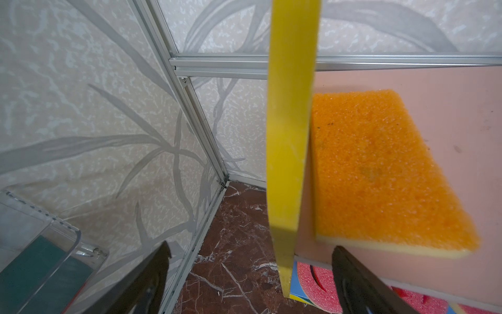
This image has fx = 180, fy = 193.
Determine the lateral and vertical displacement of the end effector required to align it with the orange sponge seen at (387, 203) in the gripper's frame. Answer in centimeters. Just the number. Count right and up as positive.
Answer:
[7.5, 2.4]
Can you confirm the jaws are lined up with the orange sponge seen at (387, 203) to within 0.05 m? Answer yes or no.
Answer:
no
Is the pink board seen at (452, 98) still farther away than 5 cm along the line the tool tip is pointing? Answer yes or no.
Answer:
yes
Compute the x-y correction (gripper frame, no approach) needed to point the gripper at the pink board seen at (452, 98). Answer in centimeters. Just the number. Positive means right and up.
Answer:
[18.1, 6.0]
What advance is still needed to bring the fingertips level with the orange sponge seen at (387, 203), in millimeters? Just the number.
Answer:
12
